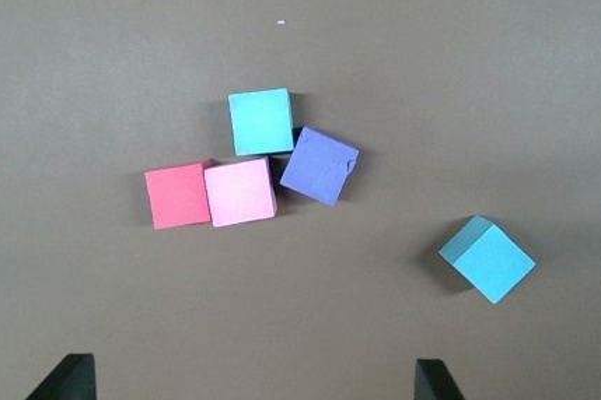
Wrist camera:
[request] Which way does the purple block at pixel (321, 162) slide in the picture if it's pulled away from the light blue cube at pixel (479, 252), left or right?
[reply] left
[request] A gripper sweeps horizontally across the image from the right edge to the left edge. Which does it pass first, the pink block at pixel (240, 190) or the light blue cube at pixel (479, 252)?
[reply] the light blue cube
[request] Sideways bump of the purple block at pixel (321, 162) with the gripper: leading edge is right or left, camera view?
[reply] right
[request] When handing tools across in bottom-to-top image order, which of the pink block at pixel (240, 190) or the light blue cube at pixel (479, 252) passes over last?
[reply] the pink block
